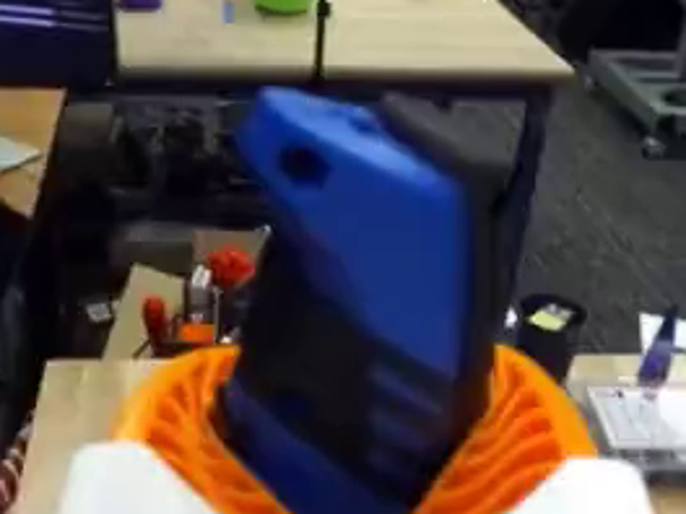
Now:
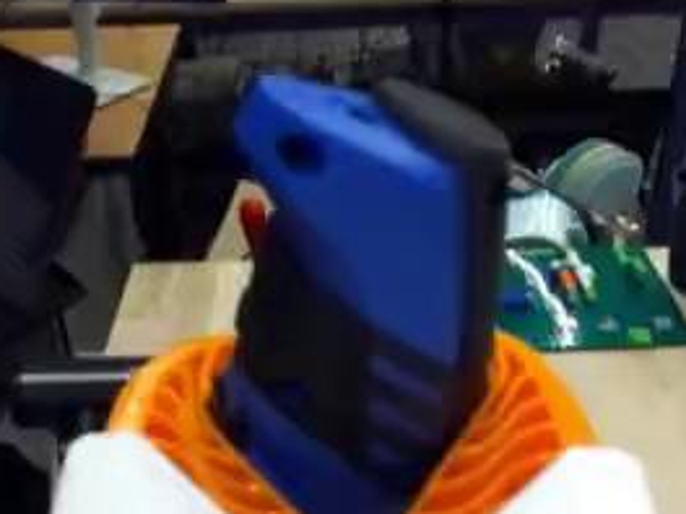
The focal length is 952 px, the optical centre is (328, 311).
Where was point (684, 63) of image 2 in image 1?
[526, 152]
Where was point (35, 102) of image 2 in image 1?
out of view
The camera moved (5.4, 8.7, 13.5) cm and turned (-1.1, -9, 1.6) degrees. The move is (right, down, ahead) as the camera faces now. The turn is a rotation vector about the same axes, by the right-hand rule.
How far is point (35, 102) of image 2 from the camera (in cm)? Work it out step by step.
In image 1: out of view, so can't triangulate
Estimated depth ≈ 84.1 cm
